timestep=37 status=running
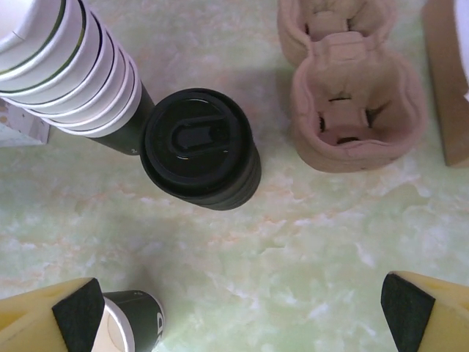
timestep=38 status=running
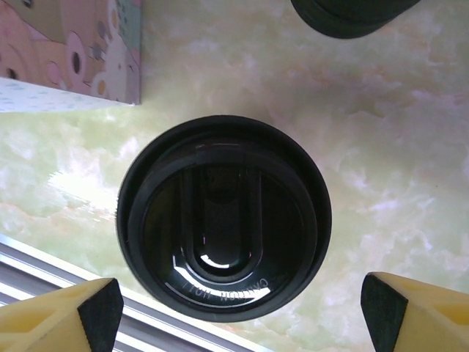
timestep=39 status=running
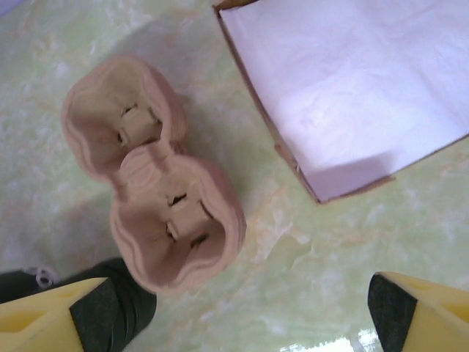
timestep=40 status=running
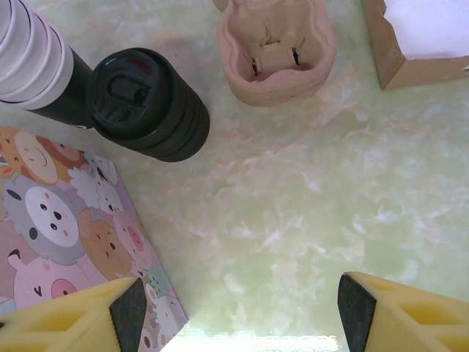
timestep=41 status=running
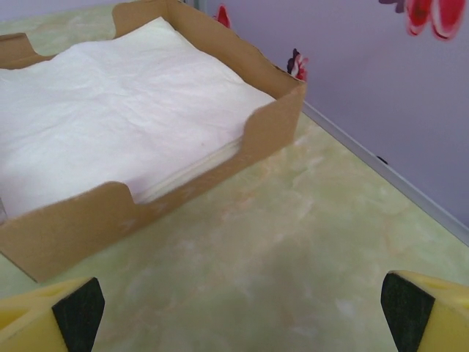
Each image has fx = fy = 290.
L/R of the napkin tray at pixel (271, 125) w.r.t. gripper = right
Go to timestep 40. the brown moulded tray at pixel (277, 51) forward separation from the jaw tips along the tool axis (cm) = 26.5
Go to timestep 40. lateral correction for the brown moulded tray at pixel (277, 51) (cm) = right: 4.2
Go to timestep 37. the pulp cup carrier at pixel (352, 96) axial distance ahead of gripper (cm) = 22.6
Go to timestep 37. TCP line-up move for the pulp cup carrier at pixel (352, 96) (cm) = right: 11.5; up: 2.5
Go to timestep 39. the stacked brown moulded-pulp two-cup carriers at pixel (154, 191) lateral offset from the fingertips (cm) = left: 7.4
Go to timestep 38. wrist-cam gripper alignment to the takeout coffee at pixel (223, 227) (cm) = left: 0.6; up: 1.2
